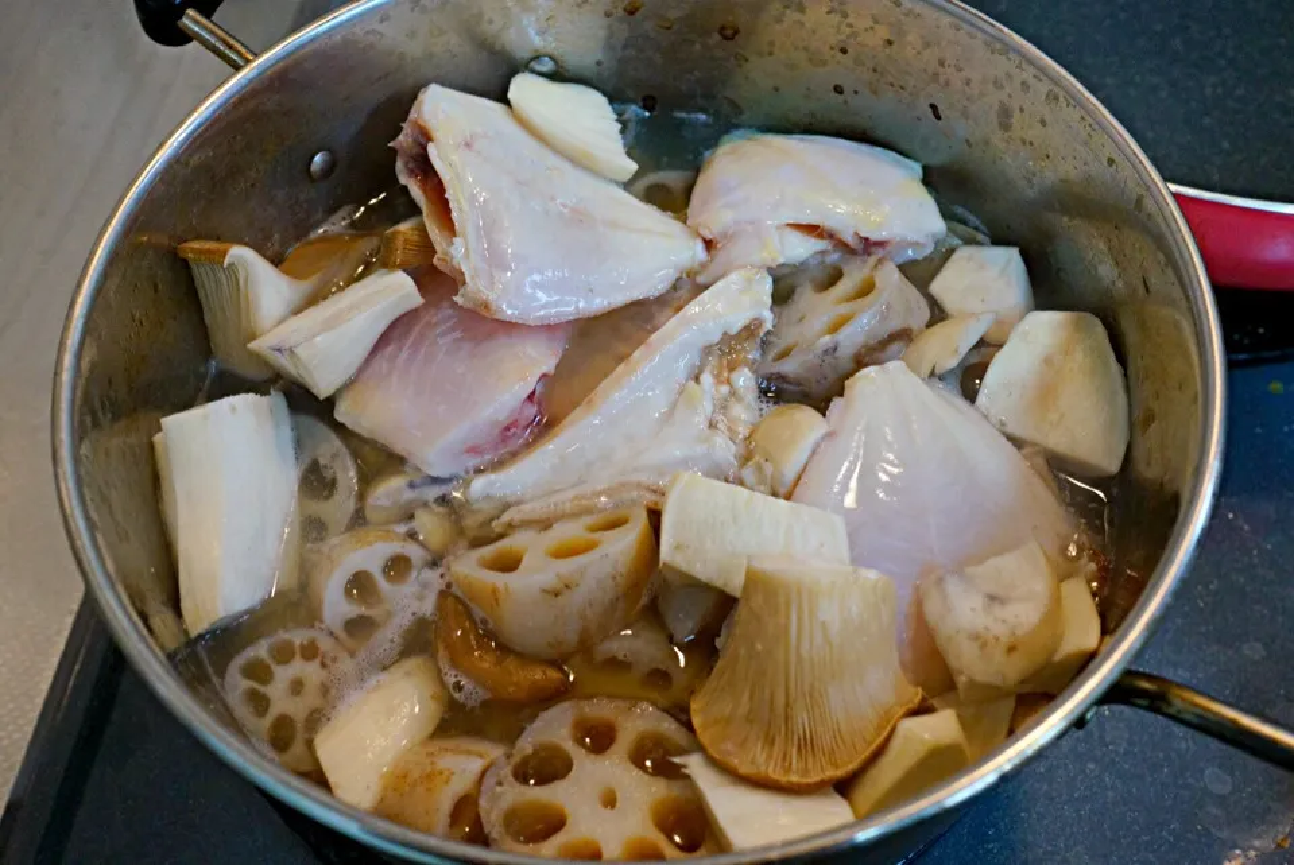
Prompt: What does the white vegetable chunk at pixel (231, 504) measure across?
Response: About 3.3 cm.

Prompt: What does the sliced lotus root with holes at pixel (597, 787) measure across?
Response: About 4.8 cm.

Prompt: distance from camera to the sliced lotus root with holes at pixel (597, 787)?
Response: About 37.1 cm.

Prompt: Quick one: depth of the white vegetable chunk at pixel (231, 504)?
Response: About 41.0 cm.

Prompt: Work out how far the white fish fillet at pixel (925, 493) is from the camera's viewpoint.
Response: About 41.2 cm.

